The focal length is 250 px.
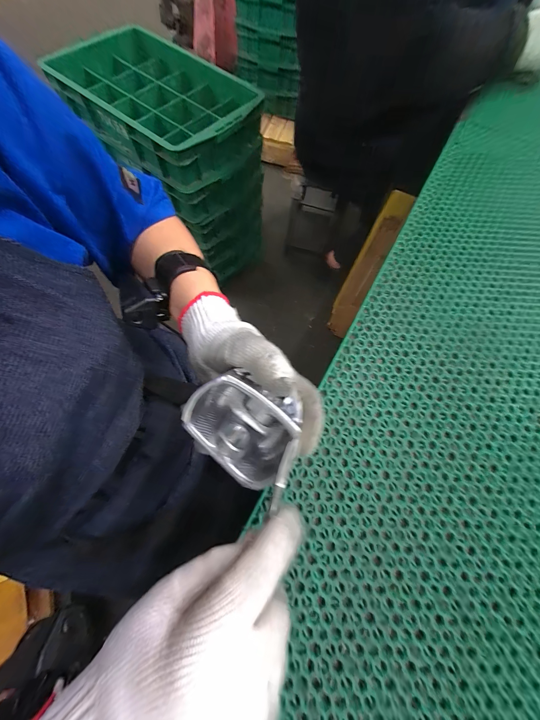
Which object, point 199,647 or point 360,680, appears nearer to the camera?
point 199,647

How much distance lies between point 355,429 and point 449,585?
0.503ft

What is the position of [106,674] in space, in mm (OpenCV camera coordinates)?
(-72, 139, 112)

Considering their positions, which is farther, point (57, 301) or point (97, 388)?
point (97, 388)

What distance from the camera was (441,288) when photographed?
0.33 meters

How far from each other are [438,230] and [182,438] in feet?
1.53

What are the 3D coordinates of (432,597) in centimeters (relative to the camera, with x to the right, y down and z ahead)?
(14.4, 21.2, 22.4)

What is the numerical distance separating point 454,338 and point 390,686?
0.34 m

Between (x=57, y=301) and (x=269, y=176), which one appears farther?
(x=269, y=176)

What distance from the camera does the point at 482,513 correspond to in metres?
0.25

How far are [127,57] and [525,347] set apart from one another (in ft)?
3.81

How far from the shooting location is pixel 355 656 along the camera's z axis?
0.21 m

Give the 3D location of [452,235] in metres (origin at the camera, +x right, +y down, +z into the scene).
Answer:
(0.263, -0.180, 0.363)

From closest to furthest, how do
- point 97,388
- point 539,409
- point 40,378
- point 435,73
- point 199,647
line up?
point 199,647
point 40,378
point 97,388
point 539,409
point 435,73

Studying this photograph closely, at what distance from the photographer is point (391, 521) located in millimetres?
244

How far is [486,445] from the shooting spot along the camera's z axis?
26.9cm

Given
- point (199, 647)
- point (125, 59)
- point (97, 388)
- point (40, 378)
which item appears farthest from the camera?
point (125, 59)

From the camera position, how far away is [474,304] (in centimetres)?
32.6

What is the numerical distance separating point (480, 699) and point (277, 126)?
170.3 cm

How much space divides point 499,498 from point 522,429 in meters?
0.08

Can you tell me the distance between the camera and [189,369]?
1.422 ft

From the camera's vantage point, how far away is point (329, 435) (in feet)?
0.88

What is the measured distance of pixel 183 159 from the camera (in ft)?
1.87
